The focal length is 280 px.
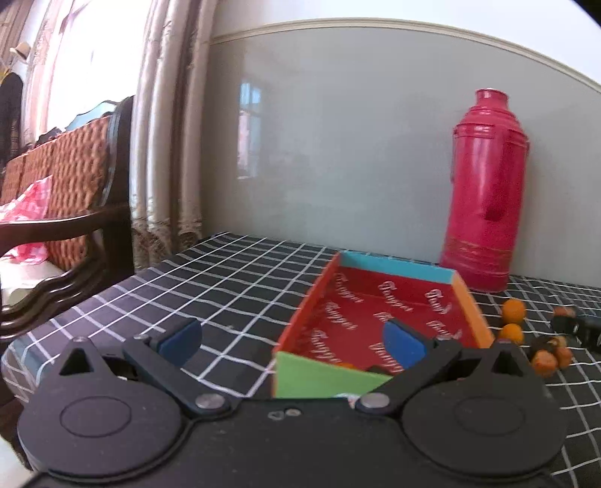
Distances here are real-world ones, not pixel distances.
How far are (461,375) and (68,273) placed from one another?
2.576ft

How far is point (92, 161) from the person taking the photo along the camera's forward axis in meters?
0.62

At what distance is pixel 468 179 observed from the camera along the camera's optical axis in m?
0.39

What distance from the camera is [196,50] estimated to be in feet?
1.67

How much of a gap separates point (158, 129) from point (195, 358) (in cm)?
52.0

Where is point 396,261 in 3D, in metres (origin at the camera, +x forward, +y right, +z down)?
(0.358, 0.137, 0.009)

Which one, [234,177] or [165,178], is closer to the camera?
[165,178]

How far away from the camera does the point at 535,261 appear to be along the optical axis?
469 millimetres

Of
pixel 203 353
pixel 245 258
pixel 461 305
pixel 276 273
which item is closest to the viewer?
pixel 203 353

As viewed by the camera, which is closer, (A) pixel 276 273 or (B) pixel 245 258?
(A) pixel 276 273

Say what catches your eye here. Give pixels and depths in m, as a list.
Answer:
- red box (360, 323): 0.309 m

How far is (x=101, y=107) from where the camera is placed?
67.9 centimetres

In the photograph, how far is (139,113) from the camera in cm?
52.7

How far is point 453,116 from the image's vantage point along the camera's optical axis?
1.539 ft

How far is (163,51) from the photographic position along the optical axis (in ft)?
1.55

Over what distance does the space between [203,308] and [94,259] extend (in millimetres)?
521

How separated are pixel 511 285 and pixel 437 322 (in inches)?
10.54

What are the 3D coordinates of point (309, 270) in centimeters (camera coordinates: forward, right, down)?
(46.4, 2.5, 2.6)
